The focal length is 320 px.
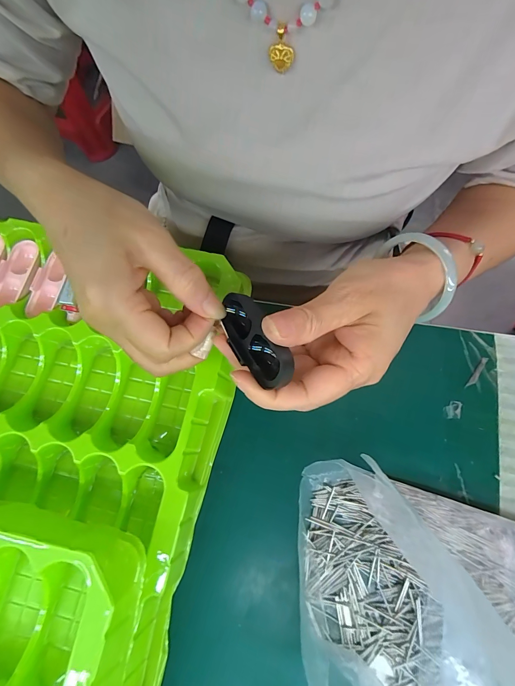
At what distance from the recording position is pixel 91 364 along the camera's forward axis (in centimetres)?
24.2

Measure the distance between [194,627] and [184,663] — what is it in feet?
0.060

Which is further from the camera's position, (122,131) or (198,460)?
(122,131)

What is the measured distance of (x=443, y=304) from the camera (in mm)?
200

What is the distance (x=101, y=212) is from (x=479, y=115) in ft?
0.673

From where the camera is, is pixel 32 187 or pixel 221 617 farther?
pixel 221 617

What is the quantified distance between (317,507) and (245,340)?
127mm

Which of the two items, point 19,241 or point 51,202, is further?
point 19,241

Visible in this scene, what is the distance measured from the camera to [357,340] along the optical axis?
6.55 inches

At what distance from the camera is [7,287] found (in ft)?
0.829

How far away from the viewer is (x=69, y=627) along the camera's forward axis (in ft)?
0.570

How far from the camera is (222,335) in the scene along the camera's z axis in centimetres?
18.1

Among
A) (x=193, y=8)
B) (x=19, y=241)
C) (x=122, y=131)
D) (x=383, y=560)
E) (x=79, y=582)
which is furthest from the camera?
(x=122, y=131)

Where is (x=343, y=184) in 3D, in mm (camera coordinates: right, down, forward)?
(55, -103, 205)

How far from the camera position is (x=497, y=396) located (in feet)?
0.753

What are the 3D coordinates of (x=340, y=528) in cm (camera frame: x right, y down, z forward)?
(5.4, 12.1, 20.8)

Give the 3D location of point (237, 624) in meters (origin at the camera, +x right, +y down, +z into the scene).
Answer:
(-0.012, 0.176, 0.198)

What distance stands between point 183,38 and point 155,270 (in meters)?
0.125

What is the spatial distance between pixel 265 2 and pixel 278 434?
24.2 centimetres

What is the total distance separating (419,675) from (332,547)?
7.9cm

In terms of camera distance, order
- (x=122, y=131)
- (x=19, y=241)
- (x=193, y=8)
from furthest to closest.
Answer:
(x=122, y=131) → (x=19, y=241) → (x=193, y=8)

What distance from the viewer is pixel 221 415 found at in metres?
0.227

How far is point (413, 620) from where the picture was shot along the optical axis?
0.189 metres
